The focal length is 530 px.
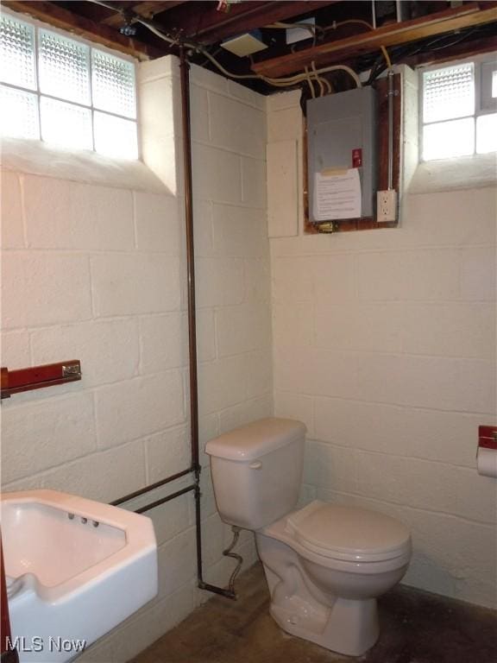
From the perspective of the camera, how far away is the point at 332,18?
6.66ft

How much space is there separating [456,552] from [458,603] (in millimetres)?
203

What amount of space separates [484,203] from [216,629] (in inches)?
76.0

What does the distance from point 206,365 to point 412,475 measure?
0.98 m

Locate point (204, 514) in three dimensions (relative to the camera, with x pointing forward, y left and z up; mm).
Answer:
(2234, 184, -772)

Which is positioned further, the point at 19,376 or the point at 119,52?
the point at 119,52

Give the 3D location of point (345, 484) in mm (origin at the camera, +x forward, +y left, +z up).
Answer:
(2416, -442, -697)

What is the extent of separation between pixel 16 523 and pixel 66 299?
66cm

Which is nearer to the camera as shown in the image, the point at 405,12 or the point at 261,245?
the point at 405,12

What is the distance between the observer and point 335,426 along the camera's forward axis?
2422 millimetres

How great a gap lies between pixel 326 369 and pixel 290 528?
0.72 metres

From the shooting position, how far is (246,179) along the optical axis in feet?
7.84

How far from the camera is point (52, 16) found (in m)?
1.71

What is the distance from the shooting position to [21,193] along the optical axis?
151cm

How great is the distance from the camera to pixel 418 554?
2260 mm

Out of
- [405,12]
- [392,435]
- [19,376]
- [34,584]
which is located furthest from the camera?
[392,435]

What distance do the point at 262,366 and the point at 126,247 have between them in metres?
0.96

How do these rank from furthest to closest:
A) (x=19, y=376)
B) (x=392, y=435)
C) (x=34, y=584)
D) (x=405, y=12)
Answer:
(x=392, y=435) → (x=405, y=12) → (x=19, y=376) → (x=34, y=584)

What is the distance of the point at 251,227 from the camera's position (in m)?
2.43

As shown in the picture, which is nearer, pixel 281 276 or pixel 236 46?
pixel 236 46

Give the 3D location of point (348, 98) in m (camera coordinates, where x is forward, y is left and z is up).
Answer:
(2.18, -0.41, 0.95)

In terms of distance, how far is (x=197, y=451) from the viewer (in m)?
2.12

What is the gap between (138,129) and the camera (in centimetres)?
210
